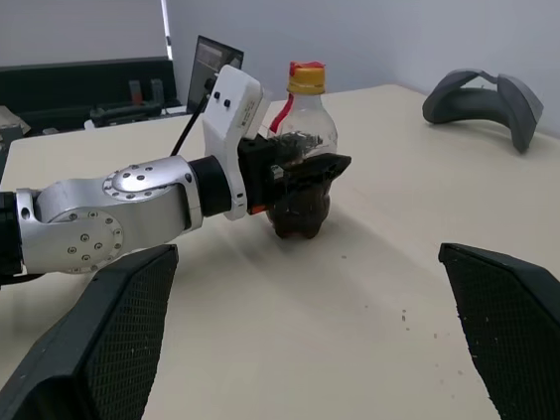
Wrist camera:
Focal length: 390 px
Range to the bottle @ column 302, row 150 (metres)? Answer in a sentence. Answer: Seen from the camera, the bottle @ column 302, row 150 lies at a depth of 0.335 metres.
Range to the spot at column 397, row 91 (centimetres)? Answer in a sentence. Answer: The camera is separated from the spot at column 397, row 91 by 89.5 centimetres.
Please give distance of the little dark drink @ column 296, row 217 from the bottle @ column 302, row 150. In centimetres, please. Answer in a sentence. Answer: The distance separating the little dark drink @ column 296, row 217 and the bottle @ column 302, row 150 is roughly 6.8 centimetres.
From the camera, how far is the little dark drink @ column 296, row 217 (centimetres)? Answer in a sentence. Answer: The little dark drink @ column 296, row 217 sits 36.9 centimetres from the camera.
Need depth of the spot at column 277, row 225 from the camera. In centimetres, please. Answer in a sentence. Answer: The camera is separated from the spot at column 277, row 225 by 37.9 centimetres.
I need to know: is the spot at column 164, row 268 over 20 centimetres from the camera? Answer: Nope
